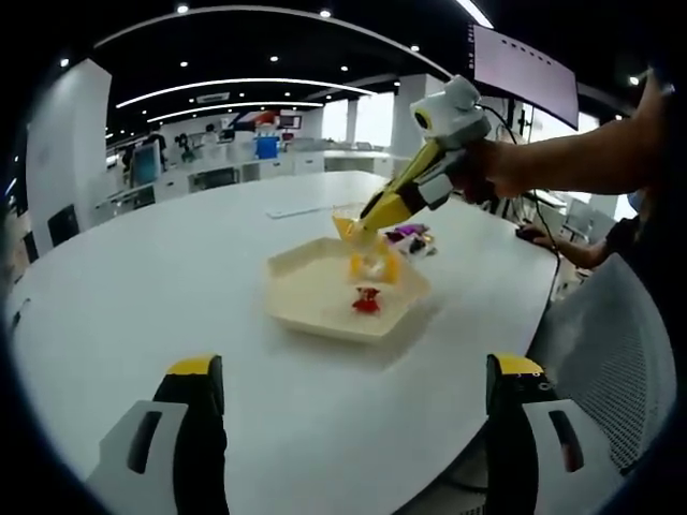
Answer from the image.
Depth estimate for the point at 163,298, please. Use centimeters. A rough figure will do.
approximately 25 cm
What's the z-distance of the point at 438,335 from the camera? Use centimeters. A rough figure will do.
approximately 25 cm
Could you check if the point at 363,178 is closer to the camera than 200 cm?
yes
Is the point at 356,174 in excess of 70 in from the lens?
no
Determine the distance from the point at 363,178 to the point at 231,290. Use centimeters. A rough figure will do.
approximately 97 cm
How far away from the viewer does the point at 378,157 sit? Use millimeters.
approximately 3022 mm
